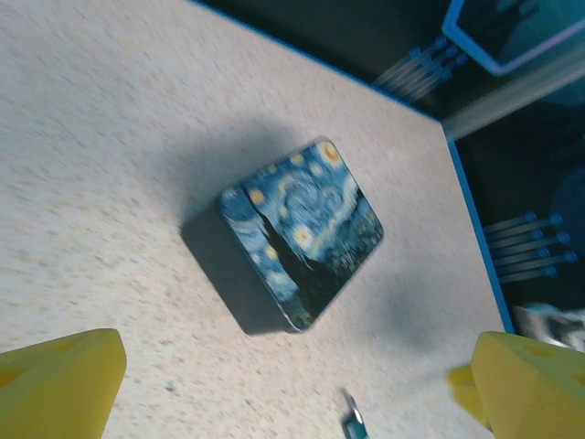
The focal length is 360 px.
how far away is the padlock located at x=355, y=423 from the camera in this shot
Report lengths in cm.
around 37.0 centimetres
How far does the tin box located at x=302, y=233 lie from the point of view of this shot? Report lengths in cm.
around 31.2 centimetres
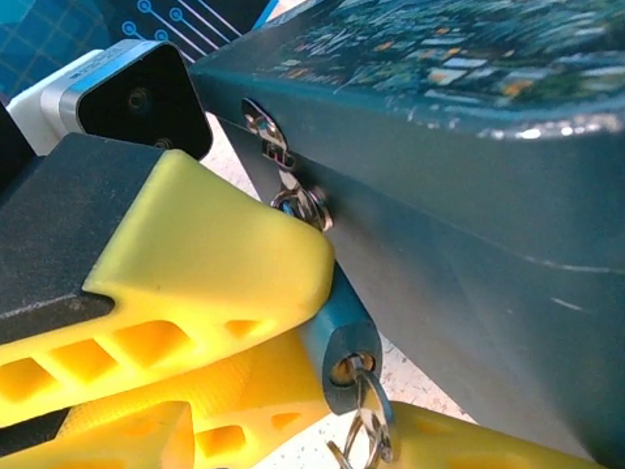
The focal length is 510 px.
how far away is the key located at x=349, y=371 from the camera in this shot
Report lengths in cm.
around 8.7 centimetres
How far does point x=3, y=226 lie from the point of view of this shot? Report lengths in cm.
around 8.7 centimetres
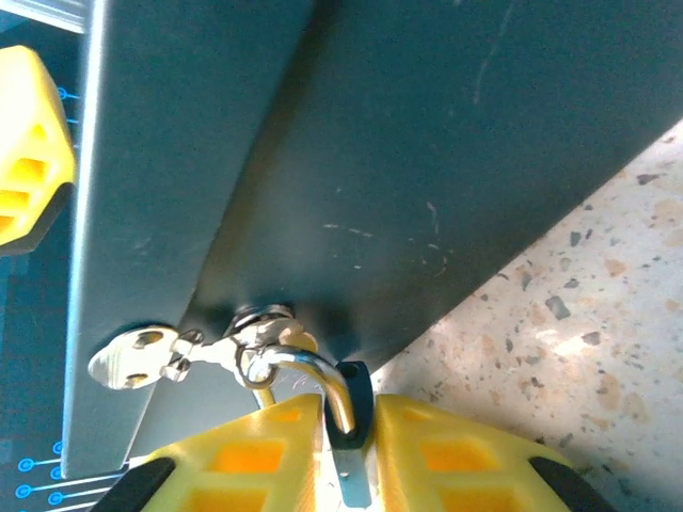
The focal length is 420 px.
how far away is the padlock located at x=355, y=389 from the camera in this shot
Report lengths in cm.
around 9.2 centimetres
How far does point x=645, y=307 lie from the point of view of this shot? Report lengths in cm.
around 6.3 centimetres
